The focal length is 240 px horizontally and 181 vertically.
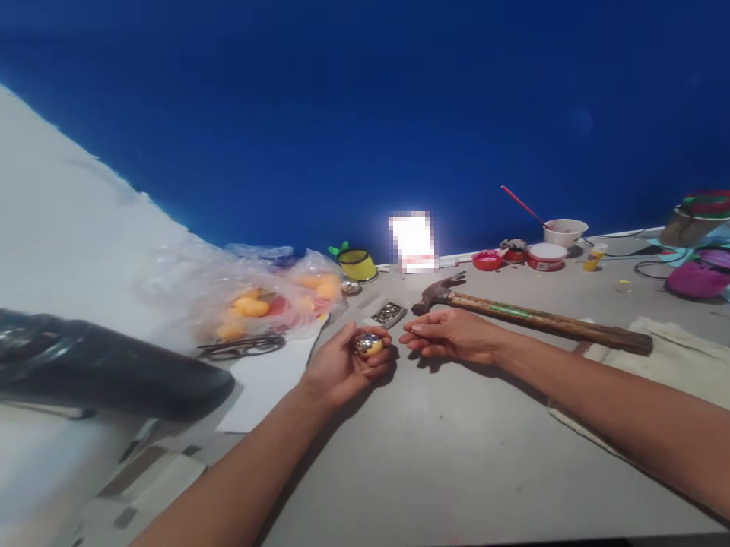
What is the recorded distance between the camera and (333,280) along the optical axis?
500mm

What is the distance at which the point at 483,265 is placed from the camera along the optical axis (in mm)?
453

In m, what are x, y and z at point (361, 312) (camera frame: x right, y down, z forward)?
(-0.002, 0.085, 0.411)

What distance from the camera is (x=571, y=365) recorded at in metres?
0.199

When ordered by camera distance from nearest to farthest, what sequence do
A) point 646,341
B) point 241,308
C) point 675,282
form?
point 646,341, point 675,282, point 241,308

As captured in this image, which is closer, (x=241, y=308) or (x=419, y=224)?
(x=419, y=224)

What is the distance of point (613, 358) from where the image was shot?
238mm

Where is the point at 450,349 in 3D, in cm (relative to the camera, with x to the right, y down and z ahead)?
(11.4, 13.5, 30.4)

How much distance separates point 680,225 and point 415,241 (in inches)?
19.10

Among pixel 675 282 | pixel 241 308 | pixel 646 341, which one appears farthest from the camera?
pixel 241 308

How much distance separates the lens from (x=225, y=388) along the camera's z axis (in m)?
0.400

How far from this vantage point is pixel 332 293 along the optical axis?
48.7cm

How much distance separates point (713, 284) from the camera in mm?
231

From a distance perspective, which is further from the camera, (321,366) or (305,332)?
(305,332)

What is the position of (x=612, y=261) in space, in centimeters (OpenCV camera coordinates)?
(47.4, -3.1, 37.0)

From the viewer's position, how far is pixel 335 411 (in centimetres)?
28.6

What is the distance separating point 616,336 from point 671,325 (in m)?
0.103

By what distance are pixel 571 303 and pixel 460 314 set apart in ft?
0.693

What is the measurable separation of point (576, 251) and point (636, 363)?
318mm

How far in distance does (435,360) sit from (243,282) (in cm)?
38.1

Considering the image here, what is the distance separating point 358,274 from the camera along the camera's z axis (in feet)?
1.678

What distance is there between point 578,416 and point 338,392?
251mm

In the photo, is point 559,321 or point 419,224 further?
point 419,224
